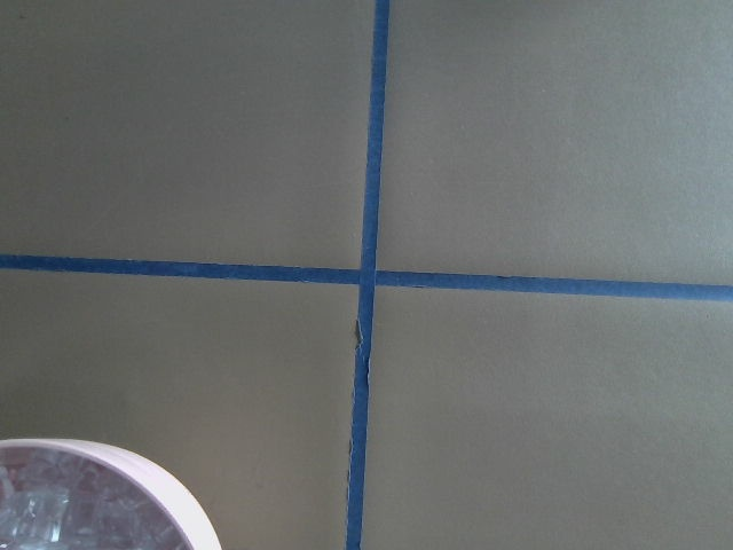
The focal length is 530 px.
Q: camera to the spot at x=321, y=31 distance pls
Give it in meters.
A: roughly 0.373m
Q: How far does the spot at x=662, y=328 lie from the point of view of this shot? Give it in meters.
A: roughly 0.345m
Q: What depth does the camera see the spot at x=695, y=91 at? Give it in meters.
A: roughly 0.358m
Q: Give the depth of the spot at x=401, y=122 relative to the camera. Give it in meters.
A: roughly 0.364m
Q: Based on this photo, what's the distance between the spot at x=375, y=488 and the spot at x=321, y=31? Give it in meters.
A: roughly 0.314m
Q: What's the length of the vector from the spot at x=662, y=328 to the spot at x=401, y=122? Give it in meters.
A: roughly 0.220m
Q: So how far away from us is the spot at x=105, y=423 in this picture? Give it in meters.
A: roughly 0.354m
Q: Let me know the depth of the spot at x=13, y=334. Give it in meters.
A: roughly 0.362m
